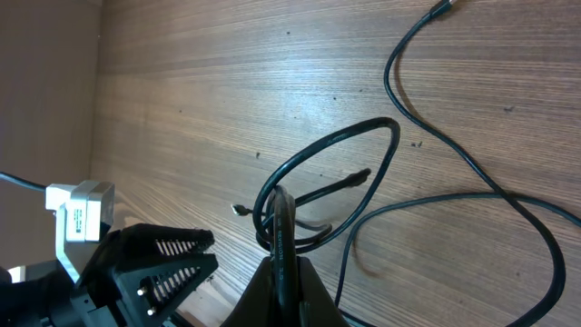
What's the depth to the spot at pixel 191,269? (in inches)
10.1
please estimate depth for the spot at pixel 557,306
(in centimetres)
26.1
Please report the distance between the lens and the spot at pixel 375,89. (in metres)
0.350
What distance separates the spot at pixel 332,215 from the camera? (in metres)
0.386
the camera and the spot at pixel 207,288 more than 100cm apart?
no
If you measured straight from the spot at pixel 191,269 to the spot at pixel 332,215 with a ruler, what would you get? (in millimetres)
195
